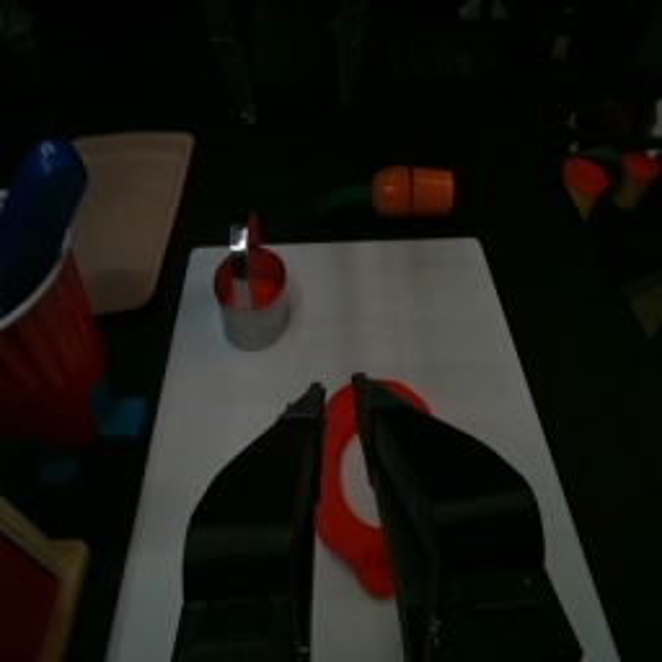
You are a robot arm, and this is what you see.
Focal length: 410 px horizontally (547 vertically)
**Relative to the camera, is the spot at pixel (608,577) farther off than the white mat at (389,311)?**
No.

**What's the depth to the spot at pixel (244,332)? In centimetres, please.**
The camera is 29.3 cm from the spot at pixel (244,332).

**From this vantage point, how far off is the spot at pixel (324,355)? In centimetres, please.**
Estimated at 29.8 cm.

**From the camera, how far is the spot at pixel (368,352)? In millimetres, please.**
Somewhere near 298 mm.

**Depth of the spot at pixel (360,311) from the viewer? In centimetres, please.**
Estimated at 31.8 cm.

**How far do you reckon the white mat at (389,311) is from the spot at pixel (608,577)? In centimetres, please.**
It comes to 18.4 cm.

